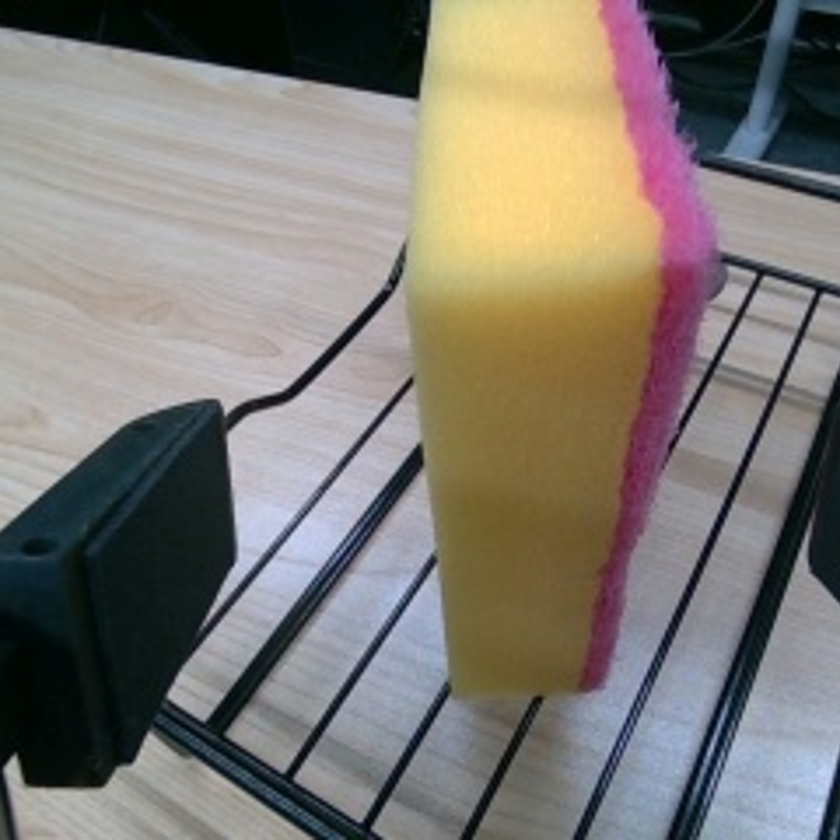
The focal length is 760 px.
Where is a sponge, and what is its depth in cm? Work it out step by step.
Position in the image: (561, 229)
Edges: (414, 348), (691, 348)
Apparent size = 691 - 414 = 277 px
Physical size ≈ 2.8 cm
Distance from the camera = focal length * physical size / apparent size = 760 * 2.8 / 277 = 7.7 cm
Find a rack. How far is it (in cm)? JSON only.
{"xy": [362, 768], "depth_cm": 17.9}
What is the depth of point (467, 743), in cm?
18.1
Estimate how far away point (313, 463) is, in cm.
23.9
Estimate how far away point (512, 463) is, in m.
0.093
